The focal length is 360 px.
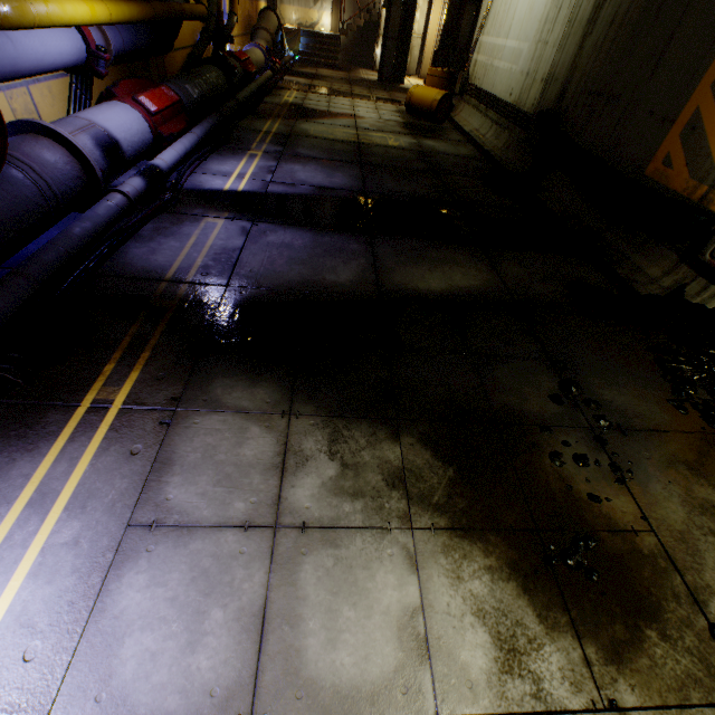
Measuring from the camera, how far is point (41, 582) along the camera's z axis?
1634mm

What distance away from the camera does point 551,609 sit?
70.9 inches

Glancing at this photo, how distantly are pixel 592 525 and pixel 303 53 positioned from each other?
2291 cm

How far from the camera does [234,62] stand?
9.78 m

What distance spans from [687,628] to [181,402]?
10.3ft

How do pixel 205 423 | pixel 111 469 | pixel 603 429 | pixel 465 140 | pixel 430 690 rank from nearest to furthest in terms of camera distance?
pixel 430 690 → pixel 111 469 → pixel 205 423 → pixel 603 429 → pixel 465 140

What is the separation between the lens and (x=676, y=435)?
2.76m

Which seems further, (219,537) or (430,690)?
(219,537)

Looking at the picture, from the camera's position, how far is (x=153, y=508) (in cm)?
192

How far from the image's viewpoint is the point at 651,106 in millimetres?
4805

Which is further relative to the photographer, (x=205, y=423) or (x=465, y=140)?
(x=465, y=140)

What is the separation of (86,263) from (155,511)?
266cm

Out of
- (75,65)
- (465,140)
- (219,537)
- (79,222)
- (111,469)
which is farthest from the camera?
(465,140)

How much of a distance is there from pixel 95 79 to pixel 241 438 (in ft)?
23.5

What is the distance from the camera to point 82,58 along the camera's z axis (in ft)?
14.8

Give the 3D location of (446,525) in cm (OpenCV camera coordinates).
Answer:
(51, 96, 204)

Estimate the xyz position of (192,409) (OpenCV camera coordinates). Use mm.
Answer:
(-1108, 349, 2404)

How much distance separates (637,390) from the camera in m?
3.08

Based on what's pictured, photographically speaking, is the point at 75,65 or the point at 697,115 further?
the point at 75,65

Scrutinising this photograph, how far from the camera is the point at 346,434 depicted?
94.8 inches

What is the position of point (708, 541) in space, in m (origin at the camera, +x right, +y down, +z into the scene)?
(2.13, 1.11, 2.16)

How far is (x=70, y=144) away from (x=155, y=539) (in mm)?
4114

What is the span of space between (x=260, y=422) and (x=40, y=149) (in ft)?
11.9
